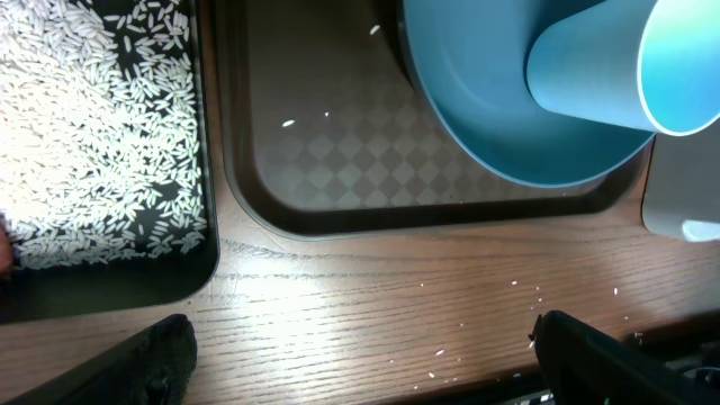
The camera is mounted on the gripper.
If I rotate the picture 90 degrees clockwise, is the gripper above or below the rice located at x=98, y=123?
below
Reading the picture upward from its lower edge, which comes last, the rice located at x=98, y=123 or the cup located at x=623, y=62?
the cup
Shifting the cup located at x=623, y=62 which way, left or right in the camera view, would widen the horizontal gap between it and the rice located at x=98, y=123?
right
Is the cup located at x=623, y=62 inside a full-height crop that spans from the image's right edge to the gripper?
yes
